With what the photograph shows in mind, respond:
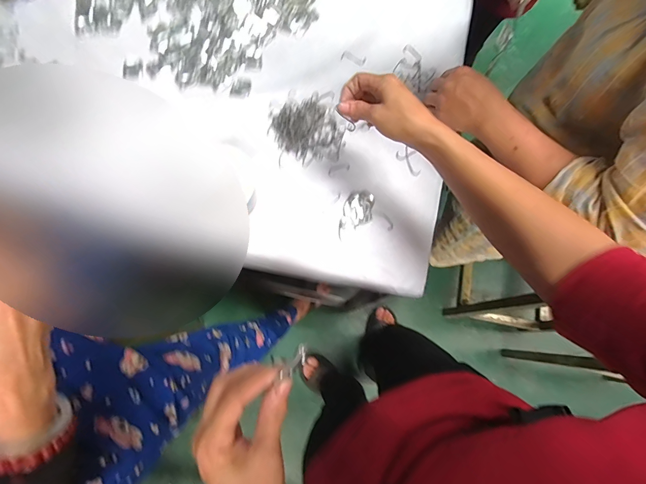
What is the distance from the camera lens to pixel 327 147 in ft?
1.824

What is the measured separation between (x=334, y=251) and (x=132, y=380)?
389mm

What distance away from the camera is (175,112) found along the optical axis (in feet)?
1.903

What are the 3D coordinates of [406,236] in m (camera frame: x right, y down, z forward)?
(0.127, -0.008, 0.530)

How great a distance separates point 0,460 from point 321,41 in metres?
0.670

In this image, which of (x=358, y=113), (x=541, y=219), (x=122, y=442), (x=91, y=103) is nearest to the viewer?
(x=541, y=219)

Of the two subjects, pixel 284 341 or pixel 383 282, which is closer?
pixel 383 282

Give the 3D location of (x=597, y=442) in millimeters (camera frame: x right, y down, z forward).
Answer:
(136, 100, 173)

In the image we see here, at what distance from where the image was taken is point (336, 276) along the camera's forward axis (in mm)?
510

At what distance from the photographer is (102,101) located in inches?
22.69

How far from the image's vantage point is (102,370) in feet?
1.780

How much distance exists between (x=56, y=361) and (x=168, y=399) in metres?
0.178

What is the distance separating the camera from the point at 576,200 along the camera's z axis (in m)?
0.392

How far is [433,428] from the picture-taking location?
0.322m

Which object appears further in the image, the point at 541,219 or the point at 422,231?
the point at 422,231

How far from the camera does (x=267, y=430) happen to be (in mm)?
248

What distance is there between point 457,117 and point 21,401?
555mm

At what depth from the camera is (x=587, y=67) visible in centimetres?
40.7

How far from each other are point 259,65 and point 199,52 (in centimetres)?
10.0

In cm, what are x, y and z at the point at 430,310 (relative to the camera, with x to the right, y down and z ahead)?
(40.3, 25.7, 130.4)

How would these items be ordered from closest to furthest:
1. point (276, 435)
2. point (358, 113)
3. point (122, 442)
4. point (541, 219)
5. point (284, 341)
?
1. point (276, 435)
2. point (541, 219)
3. point (358, 113)
4. point (122, 442)
5. point (284, 341)

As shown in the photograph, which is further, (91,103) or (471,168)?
(91,103)

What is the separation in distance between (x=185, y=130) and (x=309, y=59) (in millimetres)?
245
